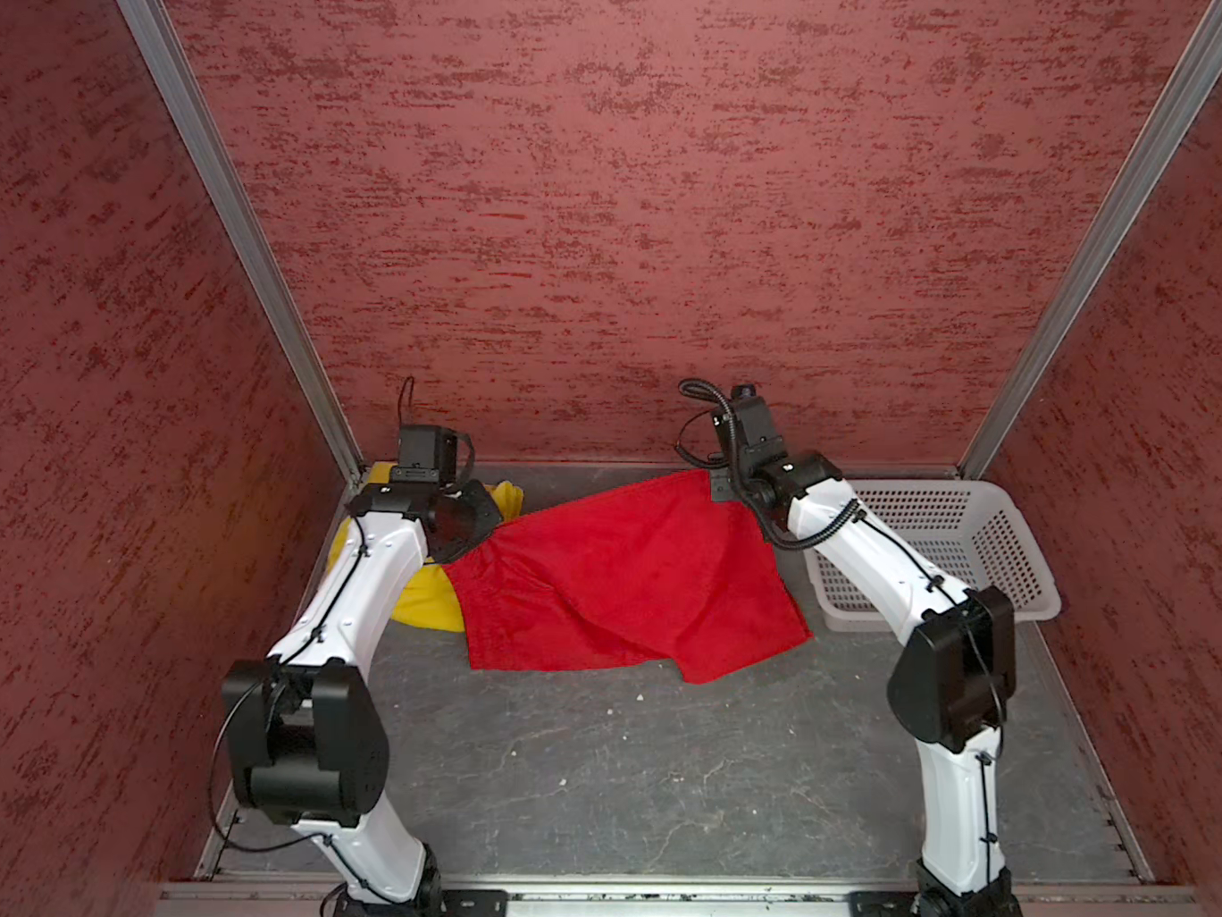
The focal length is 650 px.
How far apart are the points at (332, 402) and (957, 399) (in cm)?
111.3
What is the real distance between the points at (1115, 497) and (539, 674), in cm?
86.4
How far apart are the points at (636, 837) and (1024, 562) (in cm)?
71.1
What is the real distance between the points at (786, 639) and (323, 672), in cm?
70.1
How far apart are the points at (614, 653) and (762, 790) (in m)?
0.27
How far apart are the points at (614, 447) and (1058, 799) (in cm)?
88.1
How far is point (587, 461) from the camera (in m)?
1.27
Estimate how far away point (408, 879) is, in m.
0.63
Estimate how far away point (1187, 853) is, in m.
0.79
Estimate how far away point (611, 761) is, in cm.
88.7
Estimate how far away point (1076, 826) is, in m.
0.84
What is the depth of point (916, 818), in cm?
83.9
